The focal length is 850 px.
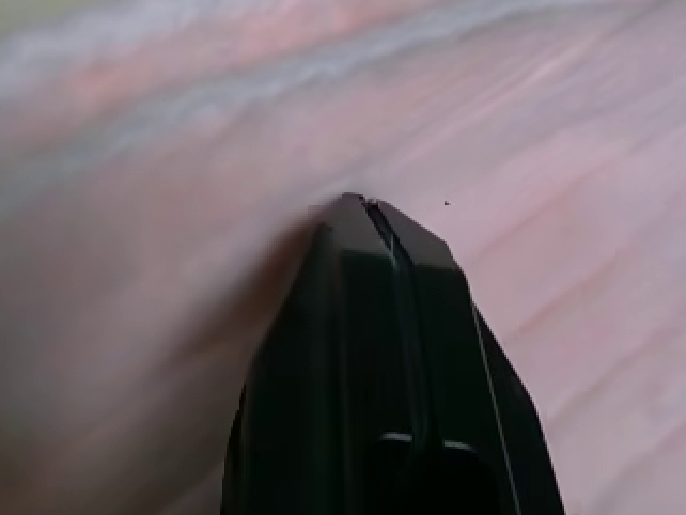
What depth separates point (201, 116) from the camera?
0.13 m

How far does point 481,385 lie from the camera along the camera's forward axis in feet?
0.31

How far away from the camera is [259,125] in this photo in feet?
0.42

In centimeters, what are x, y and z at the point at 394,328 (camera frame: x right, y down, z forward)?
(0.6, 0.8, 9.6)

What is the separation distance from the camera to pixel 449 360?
95 millimetres

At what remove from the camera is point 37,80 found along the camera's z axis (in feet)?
0.40

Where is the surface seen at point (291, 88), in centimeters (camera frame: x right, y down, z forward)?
(-0.8, -2.7, 13.1)

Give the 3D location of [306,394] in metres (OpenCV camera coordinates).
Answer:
(-0.004, 0.014, 0.088)

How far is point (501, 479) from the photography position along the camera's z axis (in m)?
0.08

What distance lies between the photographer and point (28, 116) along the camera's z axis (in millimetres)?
121

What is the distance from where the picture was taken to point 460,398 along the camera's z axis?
9.1cm

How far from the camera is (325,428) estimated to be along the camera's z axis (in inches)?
3.29

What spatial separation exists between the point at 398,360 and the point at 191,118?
2.13 inches
